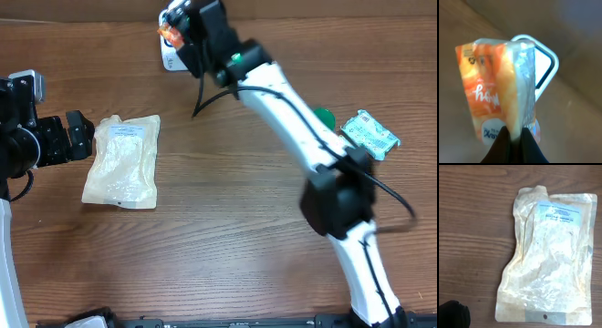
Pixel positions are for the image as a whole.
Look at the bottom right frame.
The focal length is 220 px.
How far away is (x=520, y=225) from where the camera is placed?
0.358 meters

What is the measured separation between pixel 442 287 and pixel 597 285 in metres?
0.253

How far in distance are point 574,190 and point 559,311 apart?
21.7cm

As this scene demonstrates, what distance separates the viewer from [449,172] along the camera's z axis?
1.300 ft

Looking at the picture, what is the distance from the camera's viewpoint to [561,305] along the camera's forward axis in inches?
13.90

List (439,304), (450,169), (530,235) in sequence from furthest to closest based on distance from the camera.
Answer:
(450,169) → (439,304) → (530,235)

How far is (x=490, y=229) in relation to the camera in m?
0.385

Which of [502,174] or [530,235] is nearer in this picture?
[530,235]

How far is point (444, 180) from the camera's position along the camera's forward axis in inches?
15.54

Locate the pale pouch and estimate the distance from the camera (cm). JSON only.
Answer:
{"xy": [551, 257], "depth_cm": 35.0}

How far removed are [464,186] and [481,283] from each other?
0.164m

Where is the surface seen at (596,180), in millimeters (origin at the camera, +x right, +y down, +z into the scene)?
(145, -129, 400)

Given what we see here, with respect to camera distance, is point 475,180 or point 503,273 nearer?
point 503,273

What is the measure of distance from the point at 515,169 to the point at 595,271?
0.764 feet

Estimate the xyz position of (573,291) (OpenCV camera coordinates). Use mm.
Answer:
(87, 74, 355)

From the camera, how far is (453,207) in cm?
38.9

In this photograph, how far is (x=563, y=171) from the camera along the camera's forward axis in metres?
0.401

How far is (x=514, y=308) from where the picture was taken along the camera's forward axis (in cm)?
34.5
